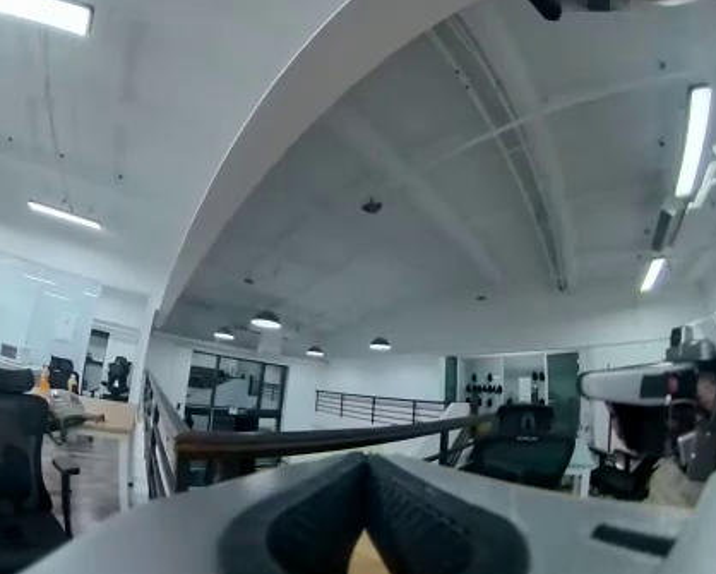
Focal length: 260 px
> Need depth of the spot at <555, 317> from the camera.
172.0 inches.
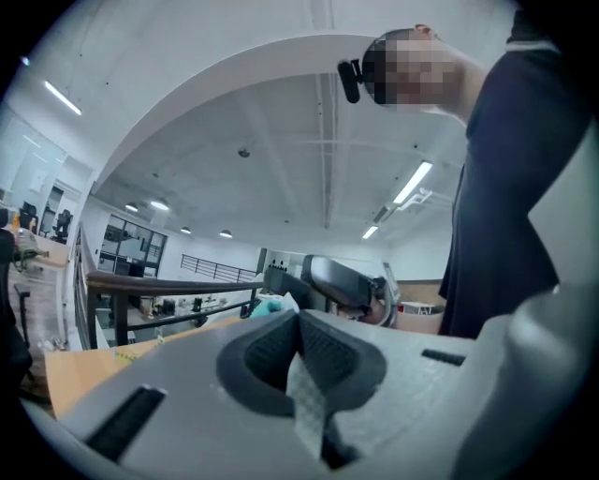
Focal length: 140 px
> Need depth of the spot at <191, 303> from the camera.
245.6 inches.
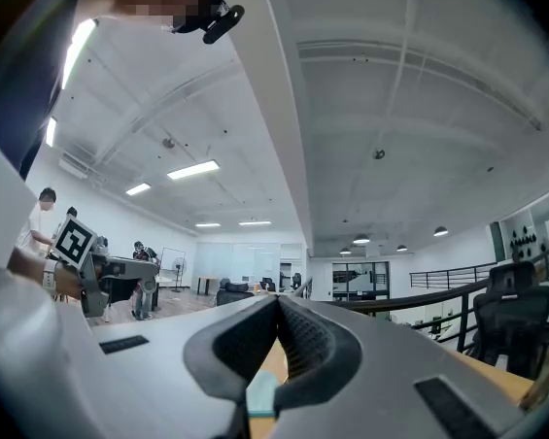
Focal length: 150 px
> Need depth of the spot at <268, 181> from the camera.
157.4 inches.
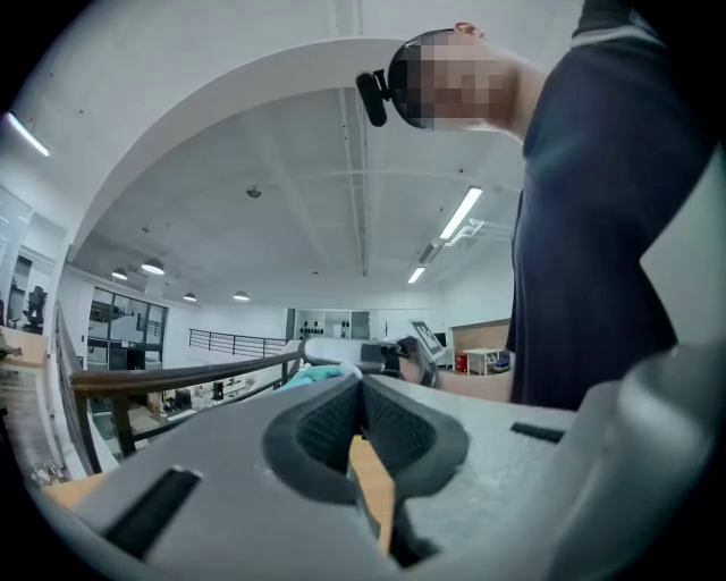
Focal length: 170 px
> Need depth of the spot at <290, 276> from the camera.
220.2 inches.
